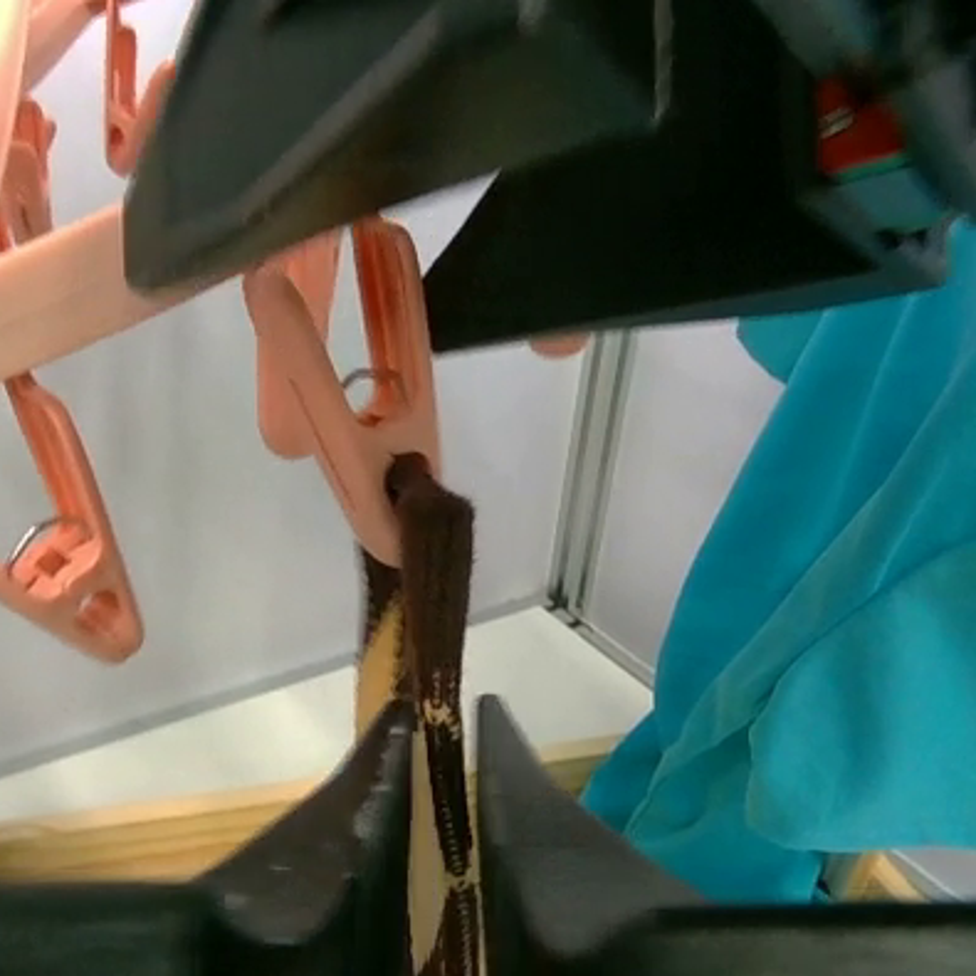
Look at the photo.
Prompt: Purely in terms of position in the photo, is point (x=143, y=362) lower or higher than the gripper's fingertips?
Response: Higher

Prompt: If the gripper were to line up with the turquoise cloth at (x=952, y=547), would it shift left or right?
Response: Right

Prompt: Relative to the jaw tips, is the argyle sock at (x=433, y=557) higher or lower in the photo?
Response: Higher

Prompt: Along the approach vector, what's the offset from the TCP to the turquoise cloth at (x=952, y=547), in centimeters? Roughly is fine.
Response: 13 cm

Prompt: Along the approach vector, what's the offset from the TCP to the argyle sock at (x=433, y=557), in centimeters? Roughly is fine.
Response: 2 cm

